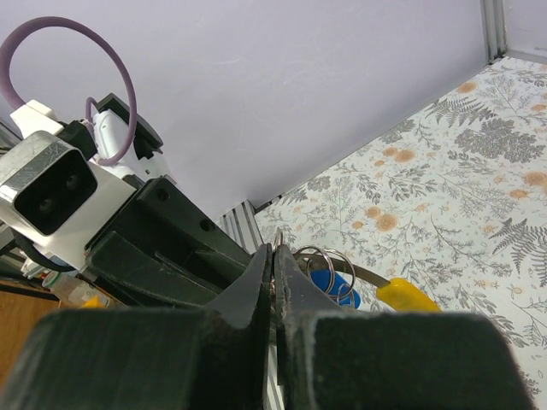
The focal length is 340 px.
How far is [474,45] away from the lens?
2.647ft

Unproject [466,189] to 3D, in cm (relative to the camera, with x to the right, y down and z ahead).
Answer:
(33.0, -3.4, 57.8)

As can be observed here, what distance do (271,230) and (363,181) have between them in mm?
230

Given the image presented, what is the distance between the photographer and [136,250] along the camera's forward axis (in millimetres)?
183

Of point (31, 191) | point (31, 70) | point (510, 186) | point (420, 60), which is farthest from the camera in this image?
point (420, 60)

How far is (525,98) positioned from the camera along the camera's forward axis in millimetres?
651

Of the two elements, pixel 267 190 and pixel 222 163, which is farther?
pixel 267 190

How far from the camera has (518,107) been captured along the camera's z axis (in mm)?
646

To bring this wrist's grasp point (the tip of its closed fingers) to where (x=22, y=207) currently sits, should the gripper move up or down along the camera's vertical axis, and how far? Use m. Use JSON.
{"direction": "up", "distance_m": 0.019}

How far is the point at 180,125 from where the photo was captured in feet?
2.422

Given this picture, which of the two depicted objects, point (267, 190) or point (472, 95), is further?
point (267, 190)

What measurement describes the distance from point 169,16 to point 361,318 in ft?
2.385

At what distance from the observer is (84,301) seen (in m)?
0.799

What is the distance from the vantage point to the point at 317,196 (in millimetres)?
762

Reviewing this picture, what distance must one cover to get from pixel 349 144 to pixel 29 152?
79.2 cm

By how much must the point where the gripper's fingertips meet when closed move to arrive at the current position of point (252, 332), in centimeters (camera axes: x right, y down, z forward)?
(-0.2, -0.3, -10.7)

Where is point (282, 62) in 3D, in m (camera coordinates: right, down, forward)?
(0.013, -0.315, 0.718)

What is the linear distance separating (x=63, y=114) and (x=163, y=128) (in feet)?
0.633

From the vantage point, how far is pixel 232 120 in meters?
0.761

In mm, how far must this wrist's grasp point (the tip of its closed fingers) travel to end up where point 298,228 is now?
574

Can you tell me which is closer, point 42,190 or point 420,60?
point 42,190

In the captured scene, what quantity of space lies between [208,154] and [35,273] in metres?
0.993

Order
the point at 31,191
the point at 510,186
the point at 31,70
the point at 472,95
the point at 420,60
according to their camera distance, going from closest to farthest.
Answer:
the point at 31,191 < the point at 510,186 < the point at 31,70 < the point at 472,95 < the point at 420,60

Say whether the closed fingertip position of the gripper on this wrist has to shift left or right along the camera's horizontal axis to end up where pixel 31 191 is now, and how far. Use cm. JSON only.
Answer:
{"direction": "left", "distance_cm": 11.5}

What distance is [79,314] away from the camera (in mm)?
34

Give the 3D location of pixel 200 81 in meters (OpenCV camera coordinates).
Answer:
(-0.160, -0.267, 0.698)

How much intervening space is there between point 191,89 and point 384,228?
0.482 metres
